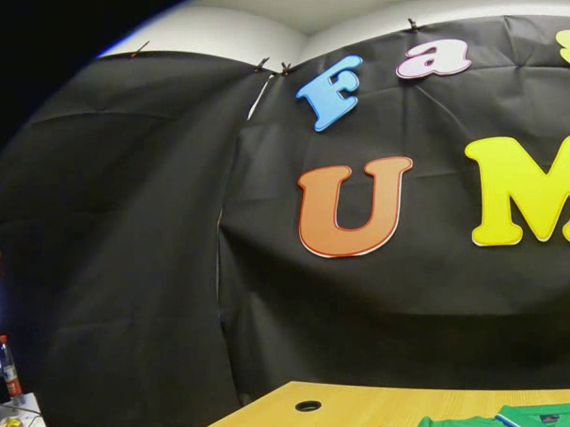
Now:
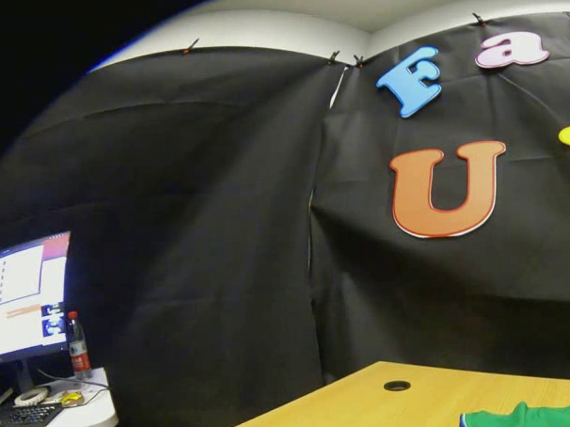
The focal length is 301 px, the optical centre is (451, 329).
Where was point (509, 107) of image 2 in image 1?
[420, 121]
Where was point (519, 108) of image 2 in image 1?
[430, 122]
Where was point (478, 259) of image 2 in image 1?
[381, 276]
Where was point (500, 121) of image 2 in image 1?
[410, 136]
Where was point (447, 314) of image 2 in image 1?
[352, 331]
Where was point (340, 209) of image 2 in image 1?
[249, 228]
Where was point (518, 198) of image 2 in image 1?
[422, 215]
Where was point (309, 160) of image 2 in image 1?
[224, 175]
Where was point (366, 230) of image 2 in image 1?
[273, 250]
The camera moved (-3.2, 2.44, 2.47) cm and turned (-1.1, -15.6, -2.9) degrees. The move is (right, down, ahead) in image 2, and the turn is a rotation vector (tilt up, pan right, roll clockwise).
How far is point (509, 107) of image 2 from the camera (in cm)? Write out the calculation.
Match in image 1: (420, 121)
Lens distortion: too large to triangulate
Depth ≈ 51.1 cm
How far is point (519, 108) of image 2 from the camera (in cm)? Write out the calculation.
Match in image 1: (430, 122)
Lens distortion: too large to triangulate
Depth ≈ 50.3 cm
